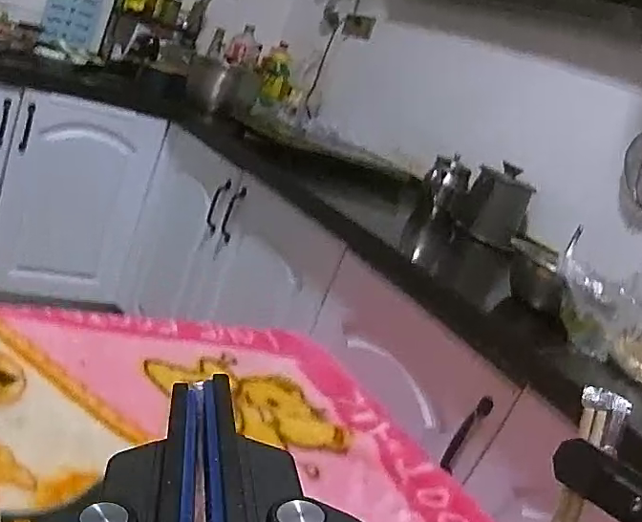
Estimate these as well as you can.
> The surface at <420, 385>: less than 1900 mm from camera? Return a boolean.
True
> the surface at <225, 487> further than 100 mm from cam
Return a boolean.
False
> Distance between the surface at <225, 487> and the surface at <521, 448> please
About 653 mm.
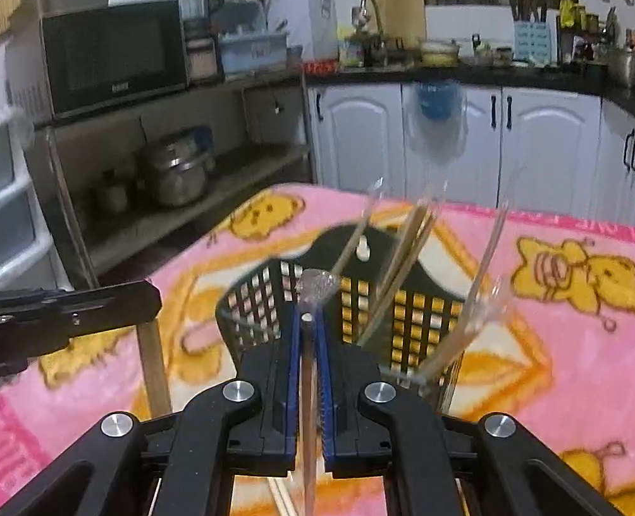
> The surface at <483, 156>: less than 700 mm from camera? Return a boolean.
False
> the surface at <100, 236> further than 630 mm from cam
Return a boolean.
True
> Distance between the surface at <129, 208> and the surface at <100, 236> please
About 177 mm.
